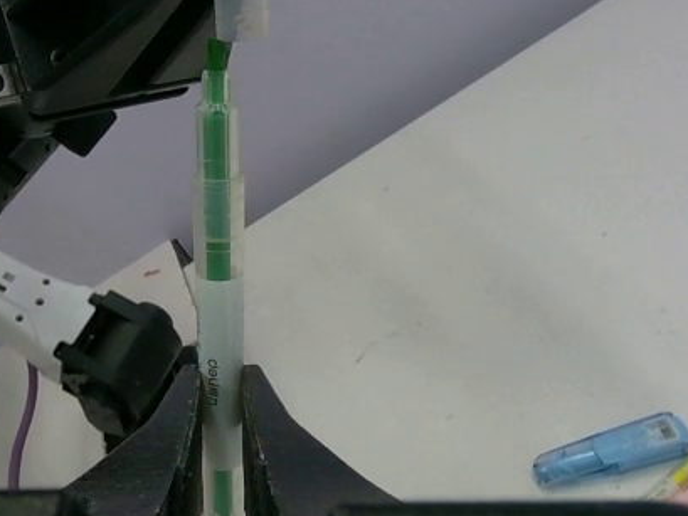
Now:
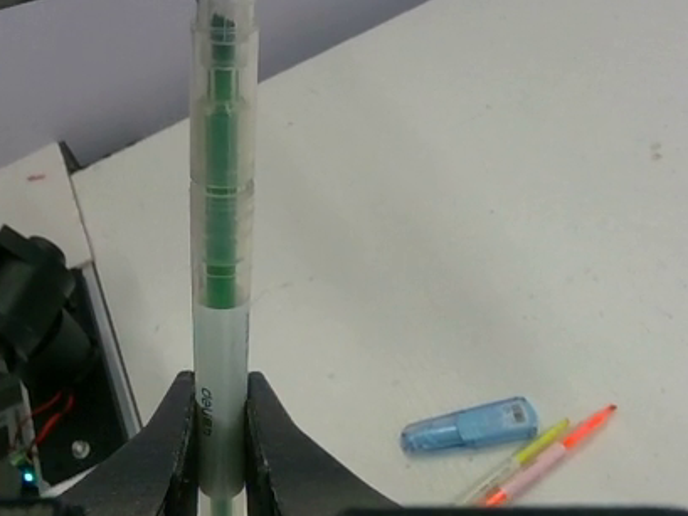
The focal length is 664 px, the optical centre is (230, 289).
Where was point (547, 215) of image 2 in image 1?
[668, 227]
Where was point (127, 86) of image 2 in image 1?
hidden
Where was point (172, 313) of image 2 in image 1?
[283, 375]
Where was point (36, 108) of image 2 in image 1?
[148, 209]
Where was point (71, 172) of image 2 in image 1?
[183, 264]
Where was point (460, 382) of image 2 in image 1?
[593, 406]
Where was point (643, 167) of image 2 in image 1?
out of view
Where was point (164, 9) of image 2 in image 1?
[255, 104]
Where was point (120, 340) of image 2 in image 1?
hidden
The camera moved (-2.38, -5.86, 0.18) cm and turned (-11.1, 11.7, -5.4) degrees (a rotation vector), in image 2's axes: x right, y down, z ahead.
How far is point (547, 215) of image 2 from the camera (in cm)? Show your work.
Match in image 1: (668, 227)
Lens distortion: small
Without the rotation = (668, 227) rotated by (11.1, -11.7, 5.4) degrees = (513, 140)
Disparity in y = 140 - 215 = -75 px
Pixels from centre = 140 - 289 = -149 px
Depth = (focal length * move down - pixels from centre * move ahead) / disparity = (664 * (-5.86) - (-149) * 0.18) / (-75) = (-3891.04 - (-26.82)) / (-75) = -3864.22 / (-75) = 51.5 cm
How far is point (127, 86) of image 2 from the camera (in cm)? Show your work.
Match in image 1: hidden, so can't triangulate
Depth by eye: about 71.6 cm
